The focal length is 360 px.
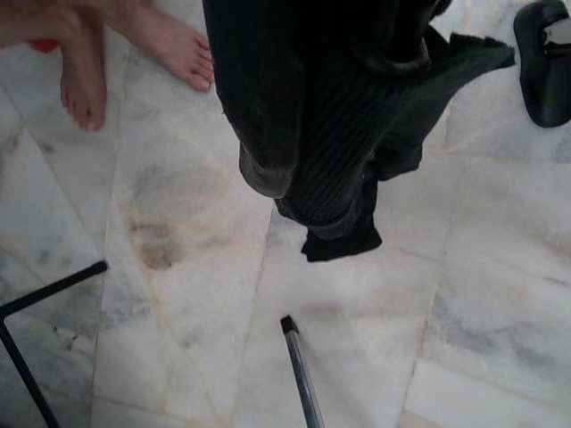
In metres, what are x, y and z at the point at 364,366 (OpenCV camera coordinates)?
(0.148, 0.278, 0.675)

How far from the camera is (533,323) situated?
621mm

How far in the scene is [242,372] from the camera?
71.7 centimetres

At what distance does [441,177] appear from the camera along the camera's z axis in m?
0.612

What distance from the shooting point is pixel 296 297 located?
2.223 ft

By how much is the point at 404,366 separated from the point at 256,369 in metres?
0.285

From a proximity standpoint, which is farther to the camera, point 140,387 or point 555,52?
point 140,387

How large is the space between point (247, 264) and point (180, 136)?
0.887ft

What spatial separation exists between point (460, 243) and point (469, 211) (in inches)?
2.27

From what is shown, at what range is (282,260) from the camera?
67.2 cm

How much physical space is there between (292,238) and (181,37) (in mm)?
399

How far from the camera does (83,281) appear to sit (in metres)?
0.689

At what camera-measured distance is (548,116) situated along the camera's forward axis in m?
0.562

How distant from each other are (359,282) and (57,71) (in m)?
0.701

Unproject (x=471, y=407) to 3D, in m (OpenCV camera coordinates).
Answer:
(0.343, 0.349, 0.655)

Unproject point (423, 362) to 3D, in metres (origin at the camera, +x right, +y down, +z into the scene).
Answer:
(0.254, 0.265, 0.658)

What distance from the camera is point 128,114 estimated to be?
674mm

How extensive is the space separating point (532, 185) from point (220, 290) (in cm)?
58.3

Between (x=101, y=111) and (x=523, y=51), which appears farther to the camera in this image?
(x=101, y=111)

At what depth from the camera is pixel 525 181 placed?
59.4cm

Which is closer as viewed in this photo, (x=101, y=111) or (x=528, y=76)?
(x=528, y=76)
